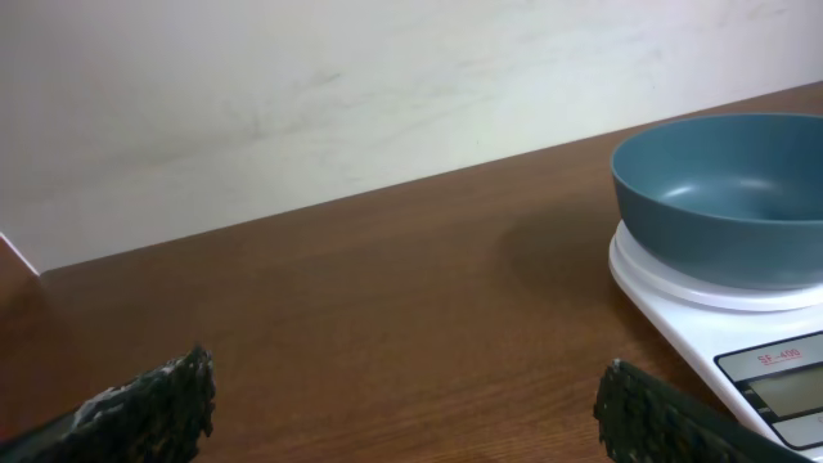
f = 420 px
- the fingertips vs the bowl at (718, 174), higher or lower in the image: Lower.
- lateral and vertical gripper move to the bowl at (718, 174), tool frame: Right 0.258 metres, down 0.038 metres.
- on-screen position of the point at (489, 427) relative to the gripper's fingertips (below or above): Below.
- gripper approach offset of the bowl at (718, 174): 0.265 metres.
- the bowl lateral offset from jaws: Right 0.258 metres.
